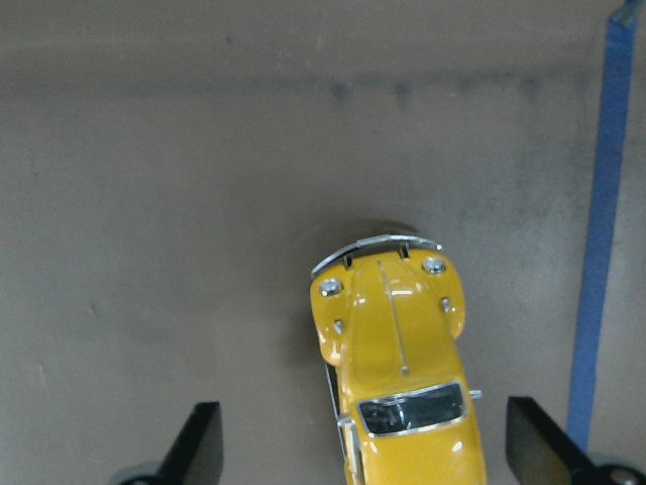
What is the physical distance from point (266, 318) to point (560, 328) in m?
0.109

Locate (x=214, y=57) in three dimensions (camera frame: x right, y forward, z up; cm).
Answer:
(-3.4, 14.0, 5.5)

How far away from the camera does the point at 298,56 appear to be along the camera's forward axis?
0.142 metres

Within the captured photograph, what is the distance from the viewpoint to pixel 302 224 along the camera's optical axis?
0.510 feet

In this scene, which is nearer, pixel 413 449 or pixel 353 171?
pixel 413 449

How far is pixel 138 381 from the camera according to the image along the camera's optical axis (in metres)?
0.164

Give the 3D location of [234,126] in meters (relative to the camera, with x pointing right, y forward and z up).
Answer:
(-0.029, 0.146, 0.035)

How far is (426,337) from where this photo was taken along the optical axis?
0.138 metres

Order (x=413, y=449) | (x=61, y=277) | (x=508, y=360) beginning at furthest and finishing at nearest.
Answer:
1. (x=508, y=360)
2. (x=61, y=277)
3. (x=413, y=449)

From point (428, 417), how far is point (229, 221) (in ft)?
0.280

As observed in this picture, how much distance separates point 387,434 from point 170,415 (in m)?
0.083

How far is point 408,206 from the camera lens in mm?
157

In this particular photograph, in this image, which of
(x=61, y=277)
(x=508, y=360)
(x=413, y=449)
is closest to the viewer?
(x=413, y=449)

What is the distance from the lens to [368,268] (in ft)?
0.480

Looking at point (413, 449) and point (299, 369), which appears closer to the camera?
point (413, 449)

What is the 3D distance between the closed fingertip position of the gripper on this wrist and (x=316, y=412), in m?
0.021

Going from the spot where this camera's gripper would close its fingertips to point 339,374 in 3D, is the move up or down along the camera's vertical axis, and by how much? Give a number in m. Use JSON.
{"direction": "up", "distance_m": 0.018}

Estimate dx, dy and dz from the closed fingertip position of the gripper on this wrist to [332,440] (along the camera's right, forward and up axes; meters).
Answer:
(-0.009, 0.018, -0.016)

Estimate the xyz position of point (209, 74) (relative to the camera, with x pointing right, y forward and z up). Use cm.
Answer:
(-3.6, 14.1, 5.0)

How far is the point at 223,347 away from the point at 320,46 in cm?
10.5

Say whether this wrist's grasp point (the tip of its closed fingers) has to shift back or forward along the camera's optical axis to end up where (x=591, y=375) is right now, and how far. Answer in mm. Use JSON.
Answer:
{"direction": "forward", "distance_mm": 21}

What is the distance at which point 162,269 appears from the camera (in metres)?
0.155

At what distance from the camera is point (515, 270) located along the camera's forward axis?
6.57 inches

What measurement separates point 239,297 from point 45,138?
7.7 cm

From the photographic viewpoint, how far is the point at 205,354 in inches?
6.45

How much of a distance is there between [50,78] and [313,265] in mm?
98

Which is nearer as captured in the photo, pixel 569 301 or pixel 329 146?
pixel 329 146
